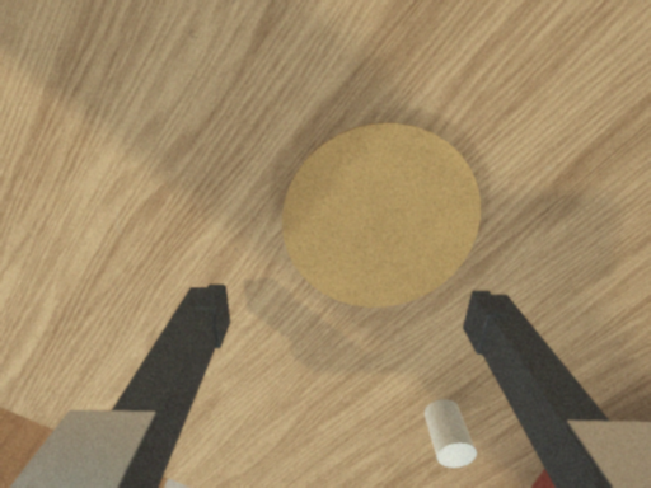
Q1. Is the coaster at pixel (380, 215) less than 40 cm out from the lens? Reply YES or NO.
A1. YES

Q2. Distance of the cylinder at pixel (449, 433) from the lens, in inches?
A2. 8.1 in

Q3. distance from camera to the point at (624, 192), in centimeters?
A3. 16.4 cm

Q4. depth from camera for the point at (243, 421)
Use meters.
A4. 0.236 m

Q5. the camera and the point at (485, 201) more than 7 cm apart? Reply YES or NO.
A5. YES

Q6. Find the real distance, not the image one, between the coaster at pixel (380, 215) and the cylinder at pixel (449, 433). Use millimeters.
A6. 142 mm

